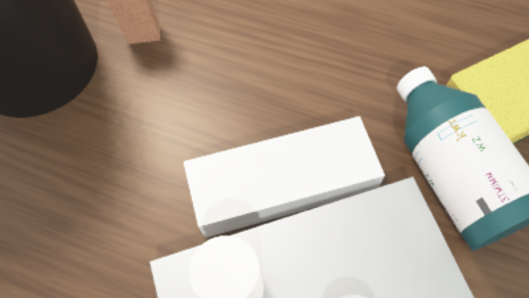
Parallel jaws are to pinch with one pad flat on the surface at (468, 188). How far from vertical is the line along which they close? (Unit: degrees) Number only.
49
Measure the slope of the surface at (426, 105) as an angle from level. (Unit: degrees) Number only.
48
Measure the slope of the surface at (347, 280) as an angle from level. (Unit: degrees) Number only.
0
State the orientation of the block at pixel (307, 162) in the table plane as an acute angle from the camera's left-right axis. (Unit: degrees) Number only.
15
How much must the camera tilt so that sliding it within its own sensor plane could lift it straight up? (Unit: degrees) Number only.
61
